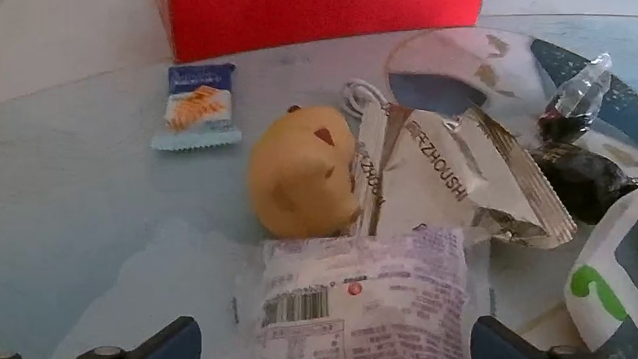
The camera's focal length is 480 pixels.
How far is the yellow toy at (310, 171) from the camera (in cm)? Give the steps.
Physical size: about 4.3 cm
Edge pixels: (247, 175), (350, 170)
Size in the image = sqrt((350 - 247)^2 + (175 - 170)^2) = 103 px
Distance = focal length * physical size / size in the image = 480 * 4.3 / 103 = 20.0 cm
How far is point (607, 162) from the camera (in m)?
0.224
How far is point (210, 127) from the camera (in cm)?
25.6
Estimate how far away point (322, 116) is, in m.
0.215
